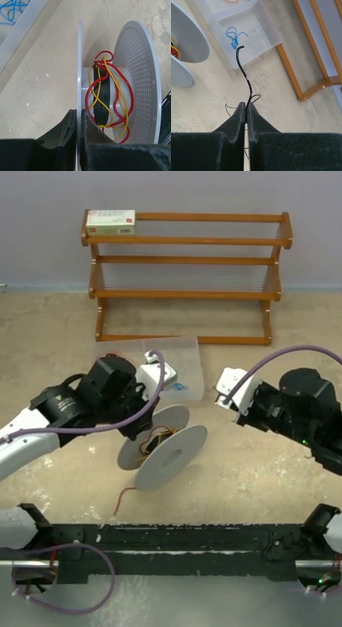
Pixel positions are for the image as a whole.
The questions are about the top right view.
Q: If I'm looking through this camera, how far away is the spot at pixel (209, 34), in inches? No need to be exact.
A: 16 inches
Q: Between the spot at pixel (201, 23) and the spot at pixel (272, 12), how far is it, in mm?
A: 267 millimeters
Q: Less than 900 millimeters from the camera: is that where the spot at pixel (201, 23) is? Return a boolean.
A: true
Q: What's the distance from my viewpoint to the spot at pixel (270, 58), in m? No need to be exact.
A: 0.52 meters
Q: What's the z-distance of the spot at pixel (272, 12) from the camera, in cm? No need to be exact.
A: 55 centimeters
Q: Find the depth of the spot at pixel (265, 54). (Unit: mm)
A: 512 millimeters
